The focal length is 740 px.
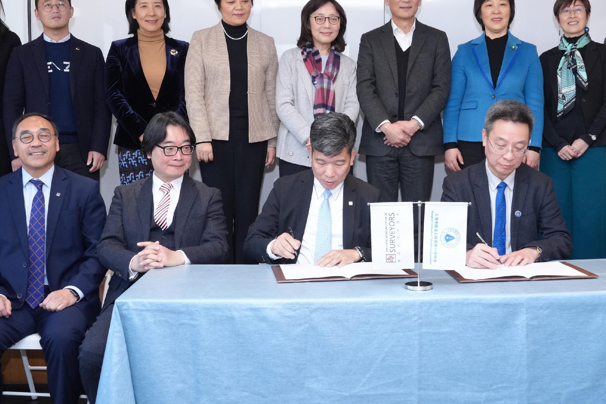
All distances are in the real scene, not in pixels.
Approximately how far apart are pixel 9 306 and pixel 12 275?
14 cm

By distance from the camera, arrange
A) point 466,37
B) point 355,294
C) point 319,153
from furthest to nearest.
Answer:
point 466,37, point 319,153, point 355,294

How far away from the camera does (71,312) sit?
307cm

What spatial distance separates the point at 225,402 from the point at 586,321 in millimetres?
1116

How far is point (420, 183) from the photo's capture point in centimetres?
410

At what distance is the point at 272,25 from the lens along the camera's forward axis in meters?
5.24

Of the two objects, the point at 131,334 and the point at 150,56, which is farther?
the point at 150,56

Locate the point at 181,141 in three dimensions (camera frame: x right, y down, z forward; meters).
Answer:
(-0.49, -0.24, 3.02)

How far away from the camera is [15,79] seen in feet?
14.1

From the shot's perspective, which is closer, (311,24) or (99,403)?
(99,403)

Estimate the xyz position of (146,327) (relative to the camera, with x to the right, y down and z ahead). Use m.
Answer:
(-0.46, 0.37, 2.24)

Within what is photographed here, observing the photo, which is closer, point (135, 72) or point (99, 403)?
point (99, 403)

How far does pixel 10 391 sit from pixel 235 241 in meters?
1.34

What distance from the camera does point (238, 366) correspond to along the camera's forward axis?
2.24 m

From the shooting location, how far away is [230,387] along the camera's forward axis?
7.39 ft

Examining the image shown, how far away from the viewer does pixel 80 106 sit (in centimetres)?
433

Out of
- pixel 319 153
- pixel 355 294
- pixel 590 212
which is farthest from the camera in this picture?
pixel 590 212

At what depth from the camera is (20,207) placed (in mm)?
3183

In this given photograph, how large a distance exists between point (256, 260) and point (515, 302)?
1.29 meters

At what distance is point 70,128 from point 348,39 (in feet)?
6.59

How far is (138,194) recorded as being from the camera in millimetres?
3081

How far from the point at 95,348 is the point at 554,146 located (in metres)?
2.64

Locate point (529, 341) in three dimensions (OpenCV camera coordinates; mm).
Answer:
(681, 421, 2182)
